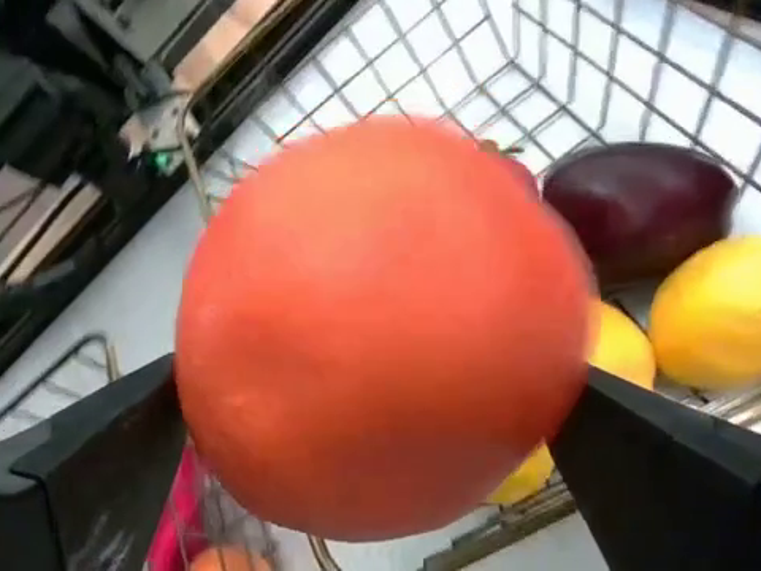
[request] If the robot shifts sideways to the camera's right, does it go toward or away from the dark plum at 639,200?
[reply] toward
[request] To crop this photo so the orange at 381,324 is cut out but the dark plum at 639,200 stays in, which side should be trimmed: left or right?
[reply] left
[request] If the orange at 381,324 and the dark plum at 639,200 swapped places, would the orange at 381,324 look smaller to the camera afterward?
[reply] yes
